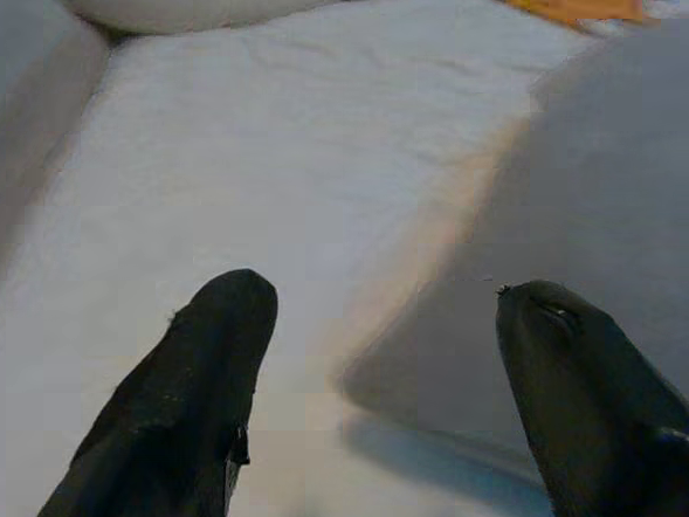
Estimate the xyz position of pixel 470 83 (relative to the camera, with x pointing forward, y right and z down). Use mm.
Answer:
(609, 162, -223)

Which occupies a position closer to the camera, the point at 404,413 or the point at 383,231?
the point at 404,413

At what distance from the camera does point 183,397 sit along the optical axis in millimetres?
62

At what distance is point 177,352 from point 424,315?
0.162 m

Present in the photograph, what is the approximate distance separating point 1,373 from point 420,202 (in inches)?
13.57

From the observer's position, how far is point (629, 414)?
0.201 ft

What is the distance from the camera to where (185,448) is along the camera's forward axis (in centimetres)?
6.1

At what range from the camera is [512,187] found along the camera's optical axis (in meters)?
0.258

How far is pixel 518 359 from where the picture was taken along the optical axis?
3.66 inches

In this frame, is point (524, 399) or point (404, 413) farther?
point (404, 413)

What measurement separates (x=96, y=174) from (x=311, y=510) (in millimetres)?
447

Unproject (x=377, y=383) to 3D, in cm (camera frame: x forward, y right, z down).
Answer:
(21.3, 1.5, 5.6)

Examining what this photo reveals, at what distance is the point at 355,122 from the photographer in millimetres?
559

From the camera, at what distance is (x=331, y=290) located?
1.159ft

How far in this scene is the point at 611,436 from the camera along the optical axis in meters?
0.063

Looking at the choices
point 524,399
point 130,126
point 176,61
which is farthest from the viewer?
point 176,61

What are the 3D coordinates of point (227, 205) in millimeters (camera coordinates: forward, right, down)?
(453, -111, -50)

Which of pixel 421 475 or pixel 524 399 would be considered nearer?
pixel 524 399

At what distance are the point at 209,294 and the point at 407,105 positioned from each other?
1.753ft

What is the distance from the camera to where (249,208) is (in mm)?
446

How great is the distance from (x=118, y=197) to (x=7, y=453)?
272 mm

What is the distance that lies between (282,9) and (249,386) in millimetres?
984

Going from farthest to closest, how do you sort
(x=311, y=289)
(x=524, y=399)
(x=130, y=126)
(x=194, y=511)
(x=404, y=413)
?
(x=130, y=126) > (x=311, y=289) > (x=404, y=413) > (x=524, y=399) > (x=194, y=511)
